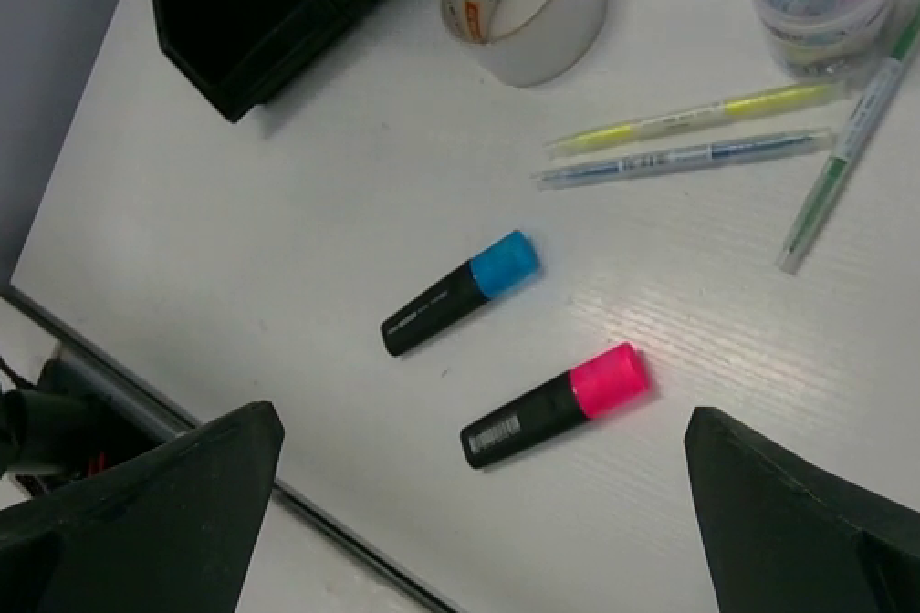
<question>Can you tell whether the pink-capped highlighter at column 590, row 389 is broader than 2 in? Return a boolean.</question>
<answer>False</answer>
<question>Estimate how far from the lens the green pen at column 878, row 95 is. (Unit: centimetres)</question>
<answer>30.7 cm</answer>
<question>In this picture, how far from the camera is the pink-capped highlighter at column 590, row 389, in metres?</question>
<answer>0.340 m</answer>
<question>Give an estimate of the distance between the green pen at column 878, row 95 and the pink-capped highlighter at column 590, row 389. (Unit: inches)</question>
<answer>7.1 in</answer>
